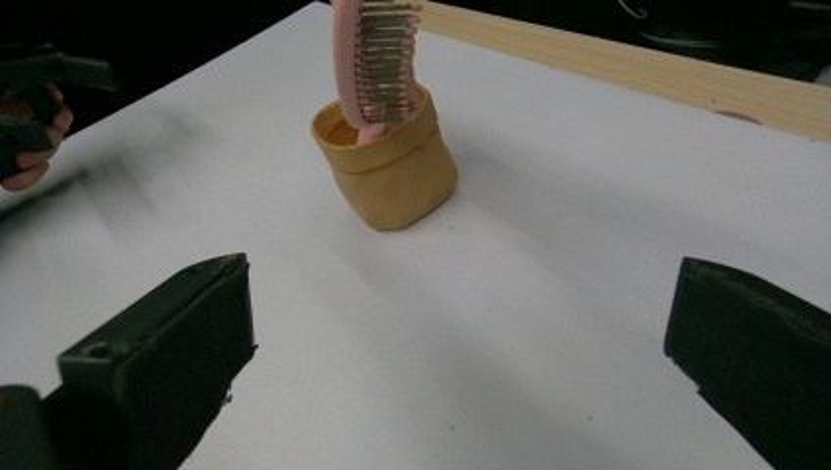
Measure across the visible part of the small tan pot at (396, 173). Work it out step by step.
Real span ≈ 7.2 cm
Edge pixels: (335, 180), (438, 131)
Span in pixels = √((438 - 335)² + (180 - 131)²) = 114 px
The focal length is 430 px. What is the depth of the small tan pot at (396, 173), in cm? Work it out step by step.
Distance = focal length × real span / span in pixels = 430 × 7.2 / 114 = 27.2 cm
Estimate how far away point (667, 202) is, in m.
0.265
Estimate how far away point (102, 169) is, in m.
0.448
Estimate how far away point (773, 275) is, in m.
0.221
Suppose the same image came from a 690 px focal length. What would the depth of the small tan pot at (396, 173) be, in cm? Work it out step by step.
Distance = focal length × real span / span in pixels = 690 × 7.2 / 114 = 43.6 cm
